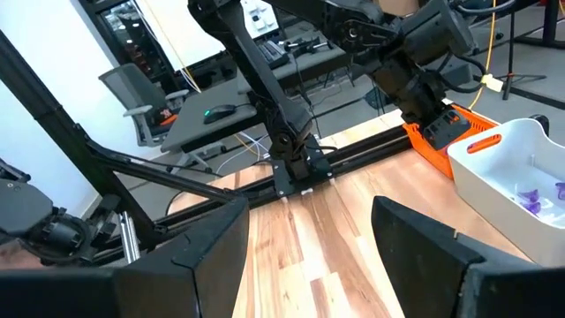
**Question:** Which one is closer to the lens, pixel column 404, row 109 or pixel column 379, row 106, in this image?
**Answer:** pixel column 404, row 109

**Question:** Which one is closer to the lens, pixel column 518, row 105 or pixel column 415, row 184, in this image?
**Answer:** pixel column 415, row 184

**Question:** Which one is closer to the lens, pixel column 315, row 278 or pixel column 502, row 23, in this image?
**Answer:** pixel column 315, row 278

